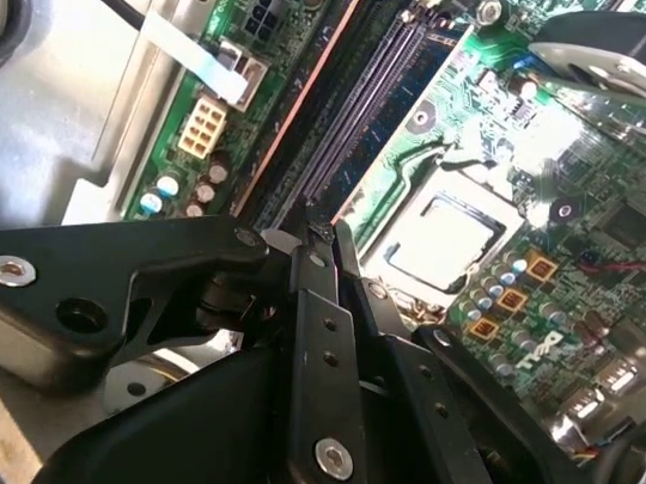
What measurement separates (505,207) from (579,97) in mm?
54

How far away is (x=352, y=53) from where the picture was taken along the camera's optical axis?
15.8cm

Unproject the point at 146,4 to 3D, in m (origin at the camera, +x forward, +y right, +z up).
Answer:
(0.165, -0.062, 0.084)

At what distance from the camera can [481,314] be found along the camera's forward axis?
0.215m

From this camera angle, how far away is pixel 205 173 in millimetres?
169

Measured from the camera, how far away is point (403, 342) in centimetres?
10.1

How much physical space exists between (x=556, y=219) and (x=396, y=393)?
0.474ft

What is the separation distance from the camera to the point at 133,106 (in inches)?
7.06

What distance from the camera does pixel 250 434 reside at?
0.225 feet

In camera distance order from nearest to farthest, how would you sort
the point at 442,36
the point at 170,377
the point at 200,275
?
the point at 200,275, the point at 442,36, the point at 170,377

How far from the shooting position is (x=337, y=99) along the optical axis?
0.164 meters

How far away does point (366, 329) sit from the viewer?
109 mm

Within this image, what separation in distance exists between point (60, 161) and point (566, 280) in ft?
0.731

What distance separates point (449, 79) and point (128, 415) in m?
0.152

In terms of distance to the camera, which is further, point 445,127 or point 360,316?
point 445,127

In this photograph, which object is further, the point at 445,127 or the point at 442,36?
the point at 445,127

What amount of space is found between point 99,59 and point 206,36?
0.154 ft

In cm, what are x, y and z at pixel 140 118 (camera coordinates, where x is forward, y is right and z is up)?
(17.9, -7.0, 4.7)

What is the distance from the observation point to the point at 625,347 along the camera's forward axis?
232 mm

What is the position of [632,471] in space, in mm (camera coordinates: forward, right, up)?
(185, 120, -89)

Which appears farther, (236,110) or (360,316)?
(236,110)

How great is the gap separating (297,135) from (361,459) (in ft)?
0.407

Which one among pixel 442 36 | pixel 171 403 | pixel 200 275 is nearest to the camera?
pixel 171 403
